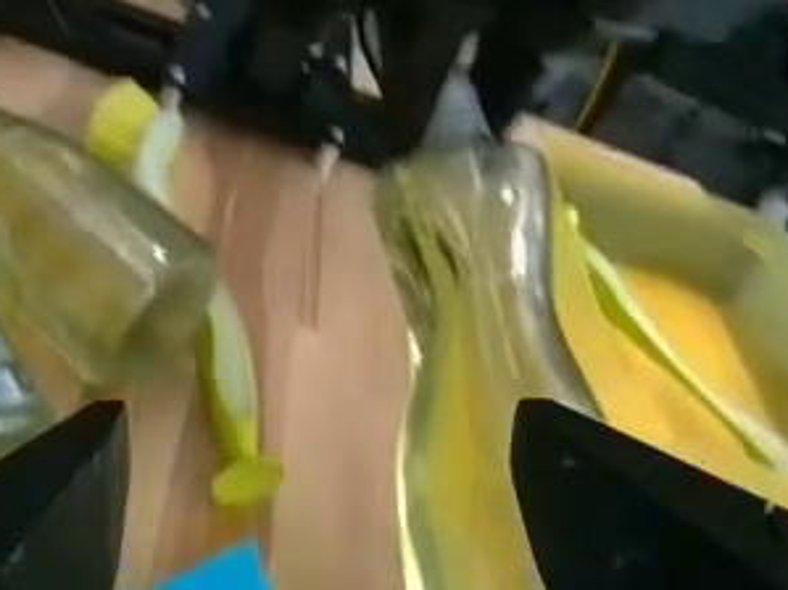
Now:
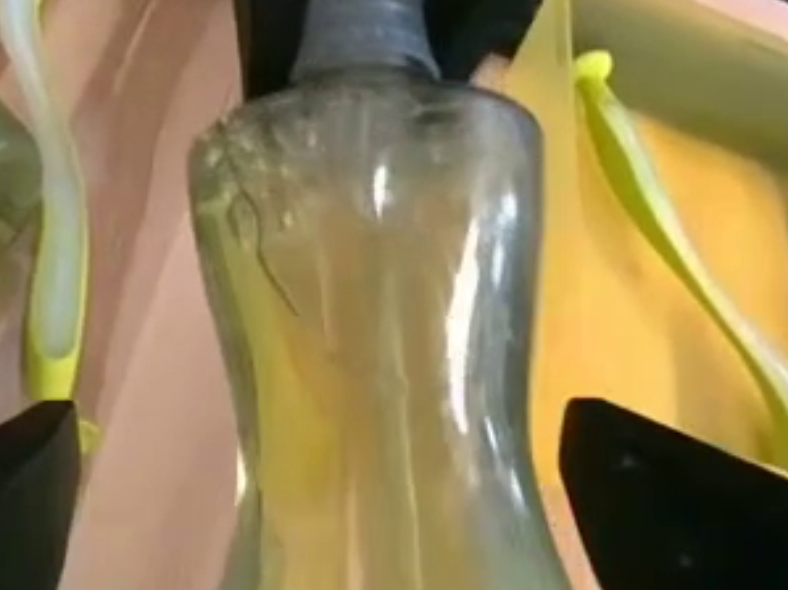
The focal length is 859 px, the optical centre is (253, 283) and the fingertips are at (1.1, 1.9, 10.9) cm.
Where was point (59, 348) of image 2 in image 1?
[245, 410]
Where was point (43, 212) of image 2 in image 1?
[210, 316]
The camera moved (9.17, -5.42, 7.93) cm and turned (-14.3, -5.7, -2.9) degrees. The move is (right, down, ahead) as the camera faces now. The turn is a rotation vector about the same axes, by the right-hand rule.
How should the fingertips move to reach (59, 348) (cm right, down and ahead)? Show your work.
Same point in image 1: (245, 410)
Lens distortion: small
Without the rotation = (245, 410) rotated by (14.3, 5.7, 2.9) degrees = (330, 196)
Parallax in x = 330 - 59 = 271 px
Pixels from centre = 330 - 253 = 77 px
Depth = (focal length × move right - pixels from centre × move ahead) / parallax = (859 × 9.17 - 77 × 7.93) / 271 = (7877.03 - 610.61) / 271 = 7266.42 / 271 = 26.8 cm
Right of the camera = (x - centre x) × depth / focal length = (59 - 253) × 26.8 / 859 = -6.1 cm
Down from the camera = (y - centre y) × depth / focal length = (348 - 283) × 26.8 / 859 = 2.0 cm
From the fingertips = (right, down, depth) - fingertips = (-6.1, 2.0, 26.8) - (1.1, 1.9, 10.9) = (-7.2, 0.1, 15.9) cm
Would closing now pinch that exact spot? no
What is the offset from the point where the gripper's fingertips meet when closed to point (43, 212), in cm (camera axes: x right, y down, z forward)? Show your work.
Same point in image 1: (210, 316)
Lens distortion: small
Without the rotation = (210, 316) rotated by (14.3, 5.7, 2.9) degrees = (300, 99)
Parallax in x = 300 - 43 = 257 px
Pixels from centre = 300 - 253 = 47 px
Depth = (focal length × move right - pixels from centre × move ahead) / parallax = (859 × 9.17 - 47 × 7.93) / 257 = (7877.03 - 372.71) / 257 = 7504.32 / 257 = 29.2 cm
Right of the camera = (x - centre x) × depth / focal length = (43 - 253) × 29.2 / 859 = -7.1 cm
Down from the camera = (y - centre y) × depth / focal length = (212 - 283) × 29.2 / 859 = -2.4 cm
From the fingertips = (right, down, depth) - fingertips = (-7.1, -2.4, 29.2) - (1.1, 1.9, 10.9) = (-8.2, -4.3, 18.3) cm
Would closing now pinch that exact spot? no
